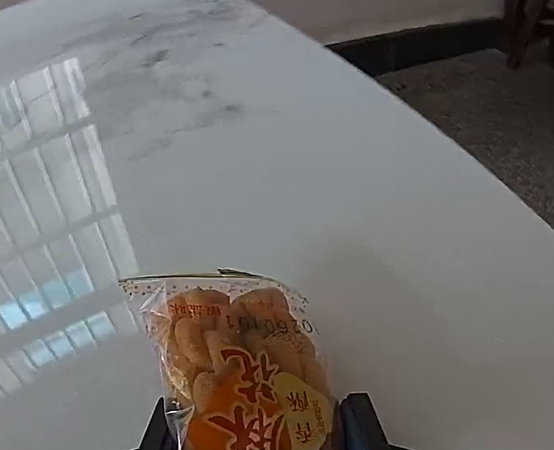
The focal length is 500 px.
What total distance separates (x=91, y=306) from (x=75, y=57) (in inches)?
8.64

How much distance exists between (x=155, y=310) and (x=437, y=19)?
1716 mm

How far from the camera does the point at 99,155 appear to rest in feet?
0.715

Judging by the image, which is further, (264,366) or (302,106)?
(302,106)

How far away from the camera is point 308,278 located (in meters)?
0.164

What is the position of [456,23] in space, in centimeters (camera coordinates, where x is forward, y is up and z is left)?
(161.4, 73.4, -63.8)

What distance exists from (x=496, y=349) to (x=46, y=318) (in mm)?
147

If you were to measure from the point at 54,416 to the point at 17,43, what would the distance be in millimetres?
329

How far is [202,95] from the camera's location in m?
0.254

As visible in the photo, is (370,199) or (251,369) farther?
(370,199)

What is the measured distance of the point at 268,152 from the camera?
0.706ft

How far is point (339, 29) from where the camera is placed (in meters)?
1.396

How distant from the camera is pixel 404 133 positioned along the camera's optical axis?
0.739 feet

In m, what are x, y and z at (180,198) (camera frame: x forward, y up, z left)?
(0.194, 0.011, 0.038)

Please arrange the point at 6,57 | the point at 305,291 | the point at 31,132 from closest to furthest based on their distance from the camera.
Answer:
the point at 305,291
the point at 31,132
the point at 6,57

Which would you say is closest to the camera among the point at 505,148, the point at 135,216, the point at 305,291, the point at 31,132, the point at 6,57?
the point at 305,291

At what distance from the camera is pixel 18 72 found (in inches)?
11.76

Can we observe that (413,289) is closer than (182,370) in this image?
No

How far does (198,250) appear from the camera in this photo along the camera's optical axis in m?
0.173

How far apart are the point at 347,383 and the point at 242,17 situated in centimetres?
28.5

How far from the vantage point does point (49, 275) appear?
0.546 feet

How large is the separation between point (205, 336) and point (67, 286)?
2.99 inches

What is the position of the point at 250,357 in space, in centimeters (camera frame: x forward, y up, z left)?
(10.8, -2.9, 0.6)
